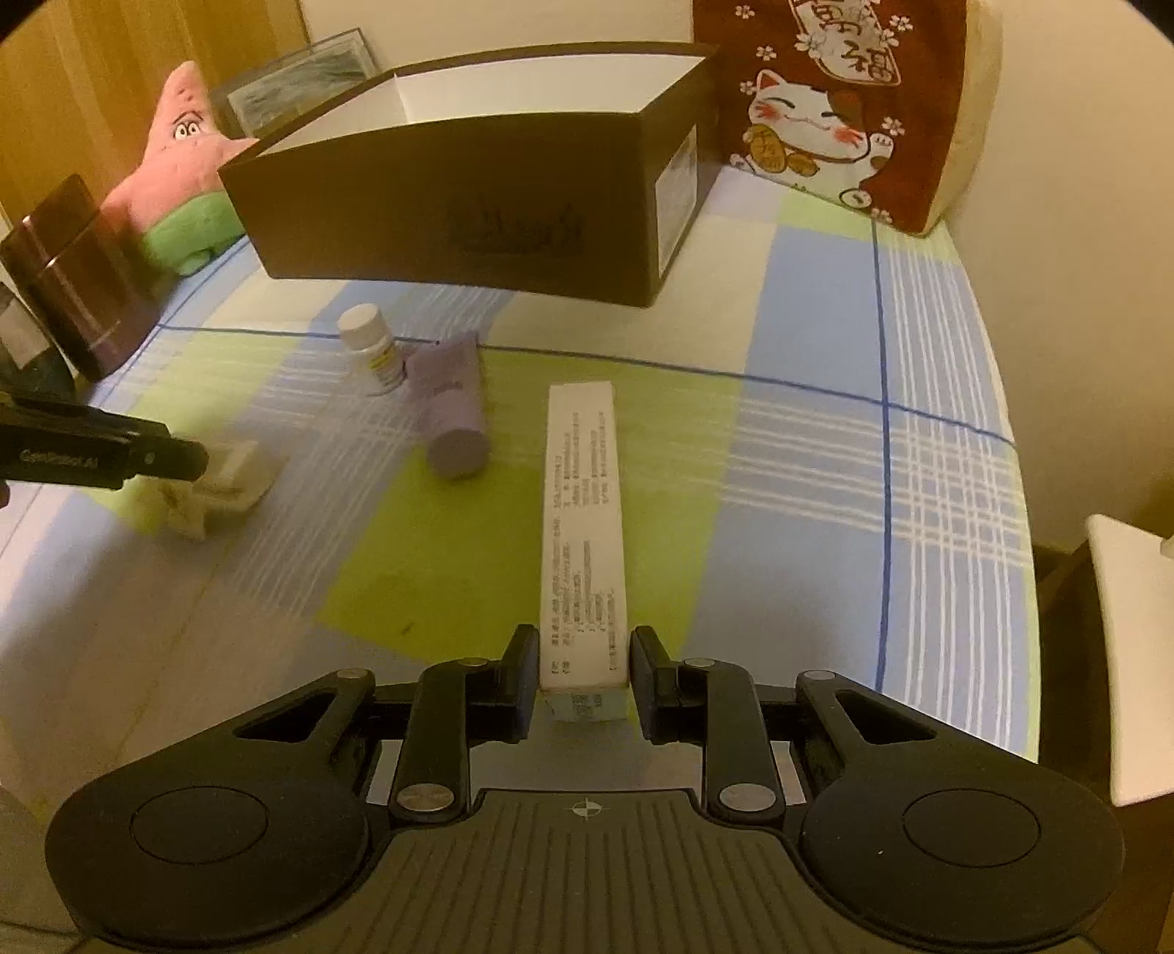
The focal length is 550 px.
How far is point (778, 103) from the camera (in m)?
0.33
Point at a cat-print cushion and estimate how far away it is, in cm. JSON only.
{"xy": [862, 104], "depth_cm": 28.3}
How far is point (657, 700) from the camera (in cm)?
9.7
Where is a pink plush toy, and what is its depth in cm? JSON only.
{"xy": [173, 200], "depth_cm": 36.0}
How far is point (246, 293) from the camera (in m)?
0.39
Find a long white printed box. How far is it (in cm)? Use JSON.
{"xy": [585, 597], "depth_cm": 14.2}
